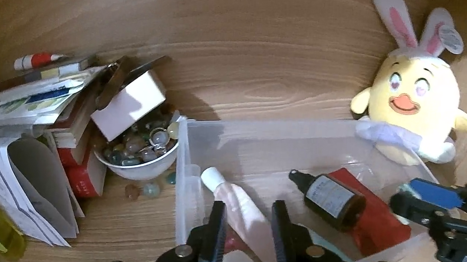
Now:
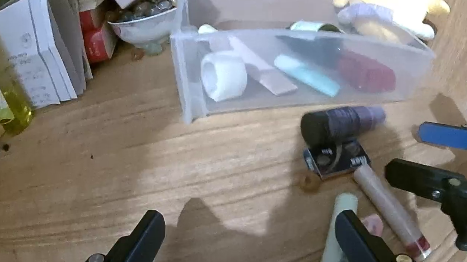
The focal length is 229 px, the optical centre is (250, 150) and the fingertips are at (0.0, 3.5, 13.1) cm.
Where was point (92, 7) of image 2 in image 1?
[72, 146]
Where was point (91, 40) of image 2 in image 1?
[76, 178]
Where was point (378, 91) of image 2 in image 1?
[391, 245]
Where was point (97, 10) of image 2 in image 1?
[79, 144]
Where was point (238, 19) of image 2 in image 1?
[248, 157]
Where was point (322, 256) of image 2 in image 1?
out of view
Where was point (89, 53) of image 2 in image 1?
[77, 190]
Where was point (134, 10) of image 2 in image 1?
[124, 143]
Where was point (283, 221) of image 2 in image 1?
out of view
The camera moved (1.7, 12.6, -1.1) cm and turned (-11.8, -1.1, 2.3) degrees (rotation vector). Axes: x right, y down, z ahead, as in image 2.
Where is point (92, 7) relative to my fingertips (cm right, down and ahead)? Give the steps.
Match in image 1: (72, 146)
Lens distortion: too large to triangulate
Depth ≈ 16.8 cm
Right of the camera ≈ -17.2 cm
Down from the camera ≈ -15.6 cm
From the fingertips = (right, down, depth) - fingertips = (-17.2, -15.6, 16.8) - (0.0, 3.5, 13.1) = (-17.2, -19.1, 3.7) cm
Between the fingers? no
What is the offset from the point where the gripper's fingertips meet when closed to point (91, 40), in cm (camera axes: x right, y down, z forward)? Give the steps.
Match in image 1: (76, 178)
Lens distortion: too large to triangulate
Depth ≈ 19.5 cm
Right of the camera ≈ -18.5 cm
Down from the camera ≈ -12.8 cm
From the fingertips = (right, down, depth) - fingertips = (-18.5, -12.8, 19.5) - (0.0, 3.5, 13.1) = (-18.5, -16.3, 6.4) cm
Between the fingers? no
